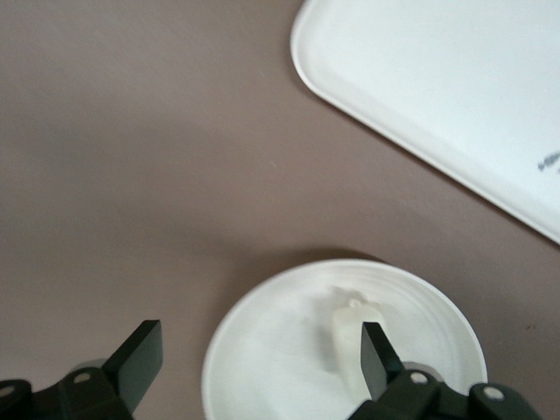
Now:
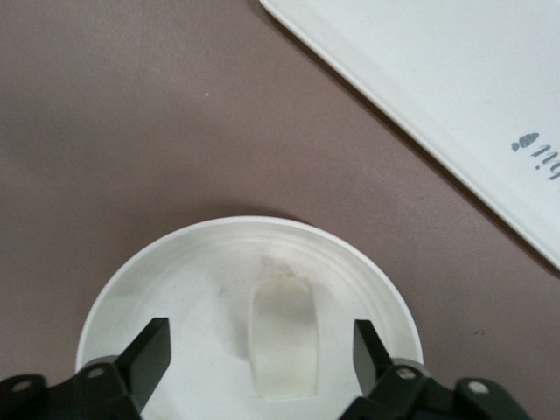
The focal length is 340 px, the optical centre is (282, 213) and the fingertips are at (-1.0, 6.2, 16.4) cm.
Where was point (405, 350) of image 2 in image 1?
[468, 351]
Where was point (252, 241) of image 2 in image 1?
[326, 277]
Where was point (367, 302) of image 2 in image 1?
[429, 314]
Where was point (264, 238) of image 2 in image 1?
[336, 274]
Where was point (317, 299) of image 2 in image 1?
[385, 316]
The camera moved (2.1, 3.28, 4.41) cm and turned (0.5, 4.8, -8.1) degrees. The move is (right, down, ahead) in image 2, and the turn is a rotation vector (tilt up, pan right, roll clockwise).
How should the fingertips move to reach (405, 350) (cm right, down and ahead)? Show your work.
In image 1: (468, 351)
Lens distortion: small
With the camera's turn undone = (468, 351) rotated by (-0.5, -4.8, 8.1) degrees = (413, 371)
Shift in y = 371 − 350 = 21 px
Pixels from centre = 371 − 213 = 158 px
Depth = (focal length × move down − pixels from centre × move ahead) / shift = (340 × 3.28 − 158 × 4.41) / 21 = (1115.2 − 696.78) / 21 = 418.42 / 21 = 19.9 cm
Right of the camera = (x − centre x) × depth / focal length = (405 − 282) × 19.9 / 340 = 7.2 cm
Down from the camera = (y − centre y) × depth / focal length = (350 − 213) × 19.9 / 340 = 8.0 cm
Offset = (right, down, depth) − fingertips = (7.2, 8.0, 19.9) − (-1.0, 6.2, 16.4) = (8.2, 1.8, 3.5) cm
Between the fingers? no
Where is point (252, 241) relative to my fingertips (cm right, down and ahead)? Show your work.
In image 1: (326, 277)
Lens distortion: small
With the camera's turn undone = (326, 277) rotated by (-0.5, -4.8, 8.1) degrees = (288, 283)
Shift in y = 283 − 241 = 42 px
Pixels from centre = 283 − 213 = 70 px
Depth = (focal length × move down − pixels from centre × move ahead) / shift = (340 × 3.28 − 70 × 4.41) / 42 = (1115.2 − 308.7) / 42 = 806.5 / 42 = 19.2 cm
Right of the camera = (x − centre x) × depth / focal length = (252 − 282) × 19.2 / 340 = -1.7 cm
Down from the camera = (y − centre y) × depth / focal length = (241 − 213) × 19.2 / 340 = 1.6 cm
Offset = (right, down, depth) − fingertips = (-1.7, 1.6, 19.2) − (-1.0, 6.2, 16.4) = (-0.7, -4.6, 2.8) cm
Between the fingers? no
